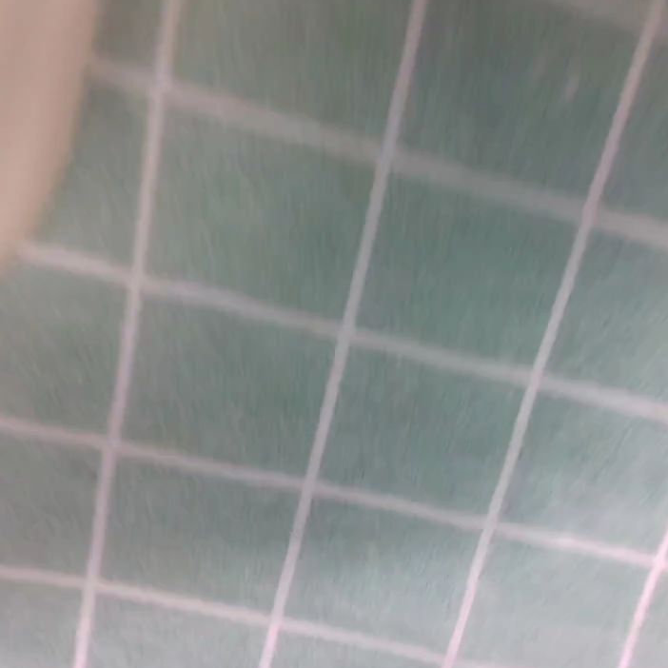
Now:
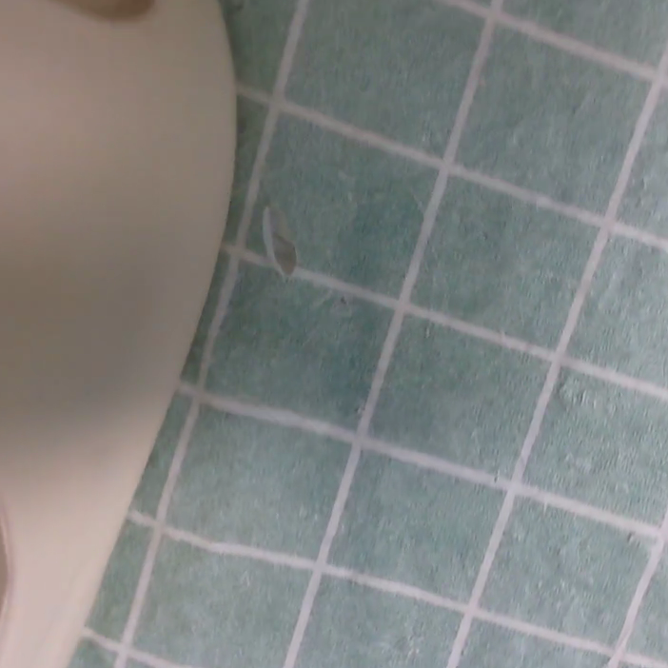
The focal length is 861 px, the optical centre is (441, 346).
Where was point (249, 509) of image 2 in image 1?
out of view
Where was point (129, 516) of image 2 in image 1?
out of view
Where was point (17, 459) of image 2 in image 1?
out of view
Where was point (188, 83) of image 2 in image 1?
out of view
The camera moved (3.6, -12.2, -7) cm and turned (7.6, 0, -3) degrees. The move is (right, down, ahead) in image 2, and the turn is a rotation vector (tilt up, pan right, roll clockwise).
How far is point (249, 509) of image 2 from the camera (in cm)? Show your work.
Match in image 1: out of view, so can't triangulate
Depth ≈ 25.4 cm
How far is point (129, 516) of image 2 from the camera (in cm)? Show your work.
Match in image 1: out of view, so can't triangulate
Depth ≈ 25.2 cm
